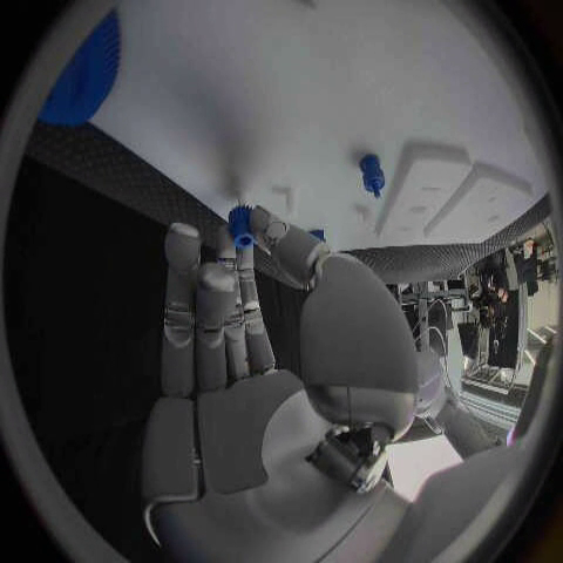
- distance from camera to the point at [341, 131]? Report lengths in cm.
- 6.8 centimeters
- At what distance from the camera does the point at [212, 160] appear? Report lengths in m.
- 0.088 meters
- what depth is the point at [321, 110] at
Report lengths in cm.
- 5.9 centimeters
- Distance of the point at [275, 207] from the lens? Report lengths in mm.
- 143 millimeters
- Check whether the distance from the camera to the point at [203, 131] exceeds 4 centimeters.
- yep
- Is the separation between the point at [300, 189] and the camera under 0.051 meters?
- nope
